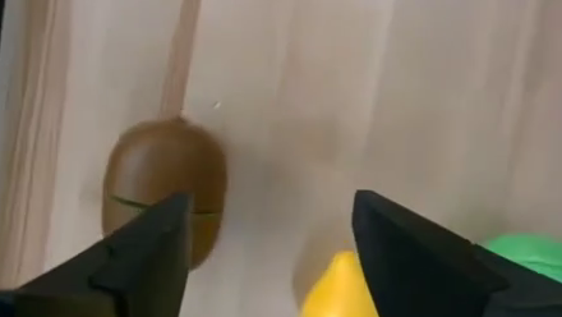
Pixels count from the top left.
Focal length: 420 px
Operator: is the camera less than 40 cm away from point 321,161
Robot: yep
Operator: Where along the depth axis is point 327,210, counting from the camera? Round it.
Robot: about 20 cm
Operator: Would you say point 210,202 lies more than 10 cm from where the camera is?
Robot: yep
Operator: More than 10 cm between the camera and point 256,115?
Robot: yep
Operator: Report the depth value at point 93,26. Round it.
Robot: about 19 cm
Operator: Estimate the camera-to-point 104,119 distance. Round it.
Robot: about 19 cm
